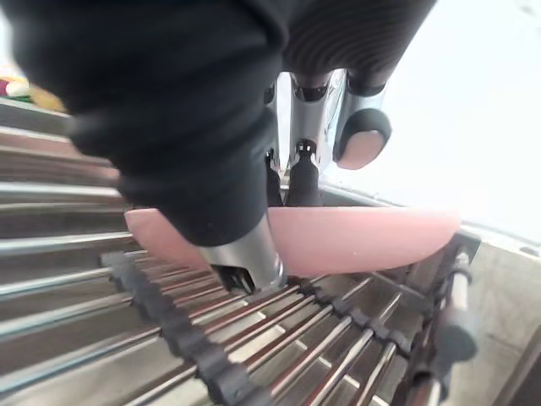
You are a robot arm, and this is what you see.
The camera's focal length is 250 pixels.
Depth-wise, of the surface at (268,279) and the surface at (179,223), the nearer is the surface at (179,223).
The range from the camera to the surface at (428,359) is 9.8 cm.
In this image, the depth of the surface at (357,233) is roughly 9.5 cm.
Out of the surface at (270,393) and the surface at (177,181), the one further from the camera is the surface at (270,393).
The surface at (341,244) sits 9.8 cm from the camera.
